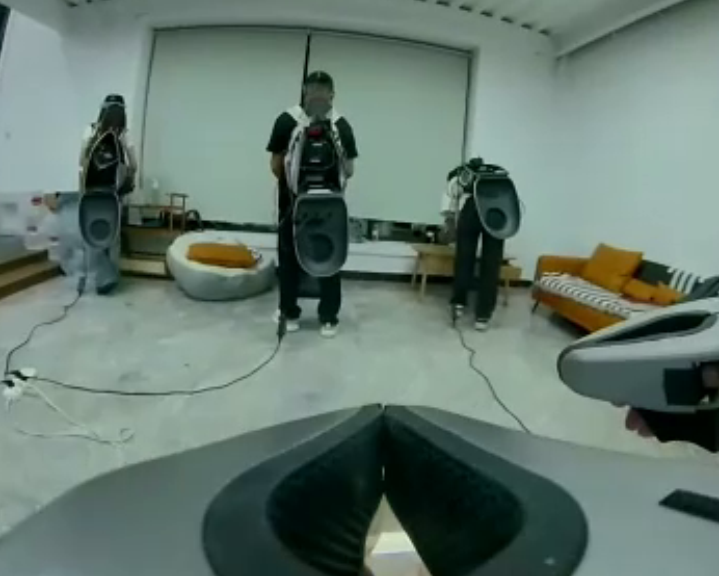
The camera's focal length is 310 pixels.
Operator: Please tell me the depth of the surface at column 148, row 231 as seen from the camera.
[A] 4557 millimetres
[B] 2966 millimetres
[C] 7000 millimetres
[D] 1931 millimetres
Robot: [B]
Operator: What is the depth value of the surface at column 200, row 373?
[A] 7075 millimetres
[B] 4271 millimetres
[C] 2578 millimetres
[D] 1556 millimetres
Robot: [D]
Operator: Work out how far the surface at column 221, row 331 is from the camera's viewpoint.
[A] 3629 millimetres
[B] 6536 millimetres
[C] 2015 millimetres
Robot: [C]
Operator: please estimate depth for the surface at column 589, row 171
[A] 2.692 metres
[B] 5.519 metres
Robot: [A]
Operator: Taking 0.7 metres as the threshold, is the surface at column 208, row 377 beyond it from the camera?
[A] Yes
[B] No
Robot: [A]
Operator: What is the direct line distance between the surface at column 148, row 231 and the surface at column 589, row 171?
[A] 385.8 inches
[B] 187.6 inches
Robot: [B]
